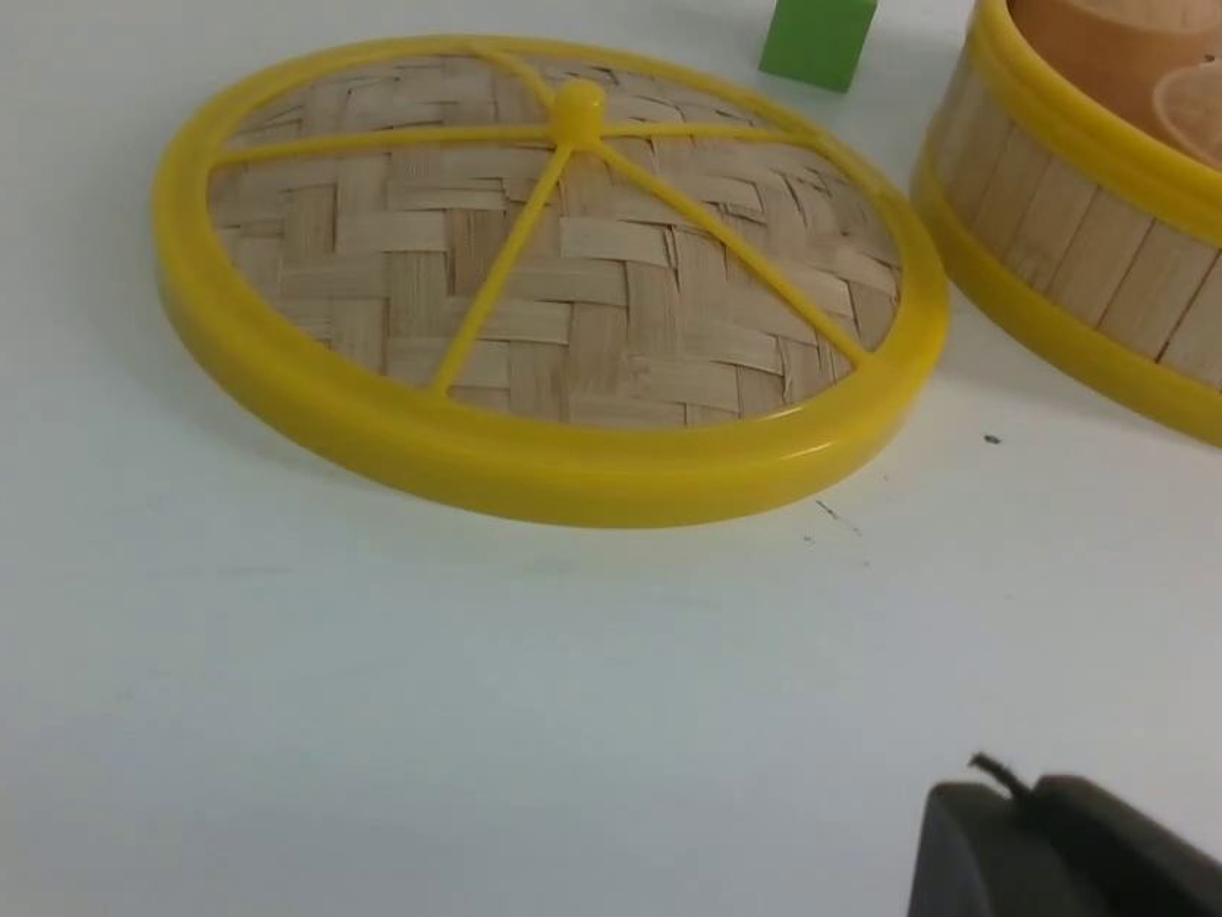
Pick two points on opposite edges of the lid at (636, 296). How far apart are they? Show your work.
Physical size ≈ 21.3 cm
Opposite edges: (157, 216), (935, 346)
Size in the image = √((935 - 157)² + (346 - 216)²) = 789 px
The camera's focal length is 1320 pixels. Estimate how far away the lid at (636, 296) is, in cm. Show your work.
Depth = focal length · physical size / size in the image = 1320 · 21.3 / 789 = 35.6 cm
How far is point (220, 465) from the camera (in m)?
0.322
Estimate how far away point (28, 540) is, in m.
0.294
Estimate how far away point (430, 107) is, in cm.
39.1
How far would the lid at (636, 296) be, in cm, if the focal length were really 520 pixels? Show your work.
Depth = focal length · physical size / size in the image = 520 · 21.3 / 789 = 14.0 cm
